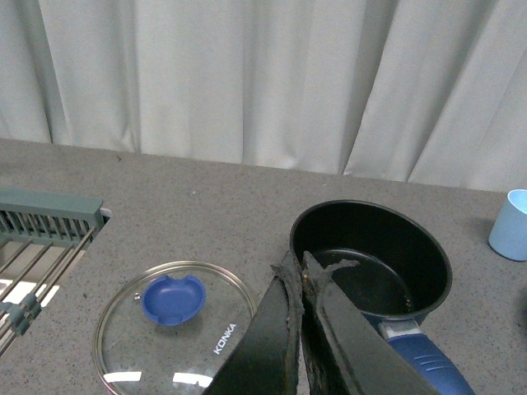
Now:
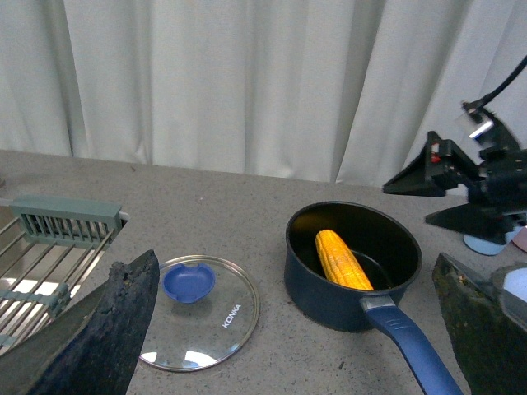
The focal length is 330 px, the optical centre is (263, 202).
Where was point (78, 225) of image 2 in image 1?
[55, 222]
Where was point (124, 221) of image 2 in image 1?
[106, 218]
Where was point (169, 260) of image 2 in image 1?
[154, 267]
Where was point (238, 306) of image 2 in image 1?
[233, 326]
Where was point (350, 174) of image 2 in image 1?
[359, 164]
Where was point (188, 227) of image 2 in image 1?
[177, 226]
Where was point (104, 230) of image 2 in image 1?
[84, 227]
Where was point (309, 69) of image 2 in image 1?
[317, 45]
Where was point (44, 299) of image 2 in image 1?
[13, 309]
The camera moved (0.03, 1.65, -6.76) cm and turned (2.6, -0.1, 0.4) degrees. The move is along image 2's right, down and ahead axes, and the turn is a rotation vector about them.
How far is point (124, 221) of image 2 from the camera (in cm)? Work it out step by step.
Match in image 1: (106, 218)
Lens distortion: small
With the camera's turn undone = (106, 218) rotated by (-2.6, 0.1, -0.4) degrees = (106, 234)
Shift in x = 106 - 124 = -18 px
Pixels from centre = 106 - 263 = -157 px
Depth = (focal length · move right - pixels from centre · move ahead) / shift = (330 · 0.03 - (-157) · (-6.76)) / (-18) = (9.9 - 1061.32) / (-18) = -1051.42 / (-18) = 58.4 cm
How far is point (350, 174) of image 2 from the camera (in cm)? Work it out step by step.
Match in image 1: (359, 164)
Lens distortion: small
With the camera's turn undone = (359, 164) rotated by (-2.6, 0.1, -0.4) degrees = (359, 178)
Shift in x = 359 - 350 = 9 px, too small to triangulate
Depth ≈ 69.2 cm
